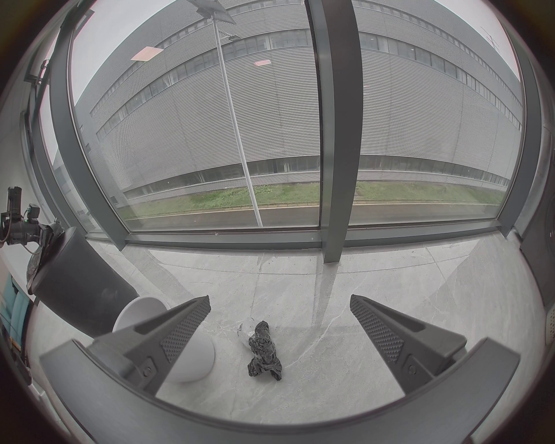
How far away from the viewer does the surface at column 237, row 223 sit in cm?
69.9 cm

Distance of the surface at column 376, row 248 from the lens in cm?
57.5 cm

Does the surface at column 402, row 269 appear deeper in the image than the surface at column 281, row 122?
yes

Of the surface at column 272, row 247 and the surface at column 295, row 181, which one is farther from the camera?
the surface at column 272, row 247

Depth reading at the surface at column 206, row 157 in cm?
49.8 cm

